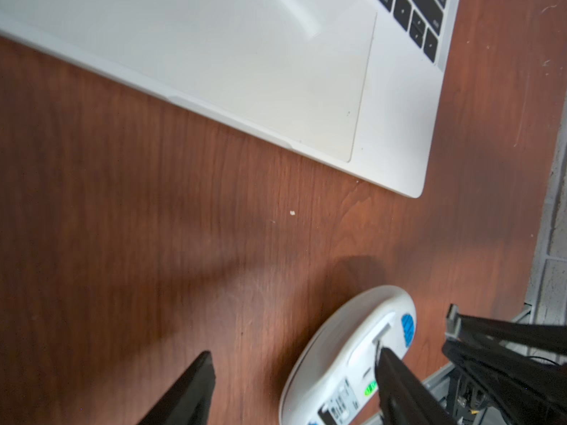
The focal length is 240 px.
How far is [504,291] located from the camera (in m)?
0.384

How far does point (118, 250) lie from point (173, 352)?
0.162 feet

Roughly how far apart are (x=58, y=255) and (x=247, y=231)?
0.068 m

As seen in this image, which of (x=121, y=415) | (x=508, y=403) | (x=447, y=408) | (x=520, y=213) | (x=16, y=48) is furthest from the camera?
(x=520, y=213)

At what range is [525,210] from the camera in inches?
15.31

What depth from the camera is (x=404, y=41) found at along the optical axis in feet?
0.510

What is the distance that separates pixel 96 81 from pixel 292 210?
0.092 metres

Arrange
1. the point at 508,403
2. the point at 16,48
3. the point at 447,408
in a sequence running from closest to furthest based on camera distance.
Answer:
the point at 16,48 → the point at 508,403 → the point at 447,408

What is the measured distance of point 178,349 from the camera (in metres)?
0.111

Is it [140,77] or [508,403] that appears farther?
[508,403]

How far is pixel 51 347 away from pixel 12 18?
0.313 feet

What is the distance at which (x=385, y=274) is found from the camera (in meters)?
0.190

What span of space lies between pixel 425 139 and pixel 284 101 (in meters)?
0.127

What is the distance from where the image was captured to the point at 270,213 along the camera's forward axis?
0.127m

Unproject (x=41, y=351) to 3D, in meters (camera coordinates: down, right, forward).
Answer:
(0.045, -0.083, 0.087)

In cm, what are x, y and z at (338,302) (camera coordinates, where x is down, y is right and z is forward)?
(5.9, 3.9, 16.4)

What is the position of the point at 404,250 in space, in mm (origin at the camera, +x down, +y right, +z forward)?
(30, 104, 201)

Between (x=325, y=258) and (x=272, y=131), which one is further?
(x=325, y=258)

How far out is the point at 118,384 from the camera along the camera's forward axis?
10.0 cm

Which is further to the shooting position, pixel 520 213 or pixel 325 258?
pixel 520 213

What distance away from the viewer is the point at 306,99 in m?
0.122

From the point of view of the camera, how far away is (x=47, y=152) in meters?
0.082

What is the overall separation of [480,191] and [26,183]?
14.59 inches
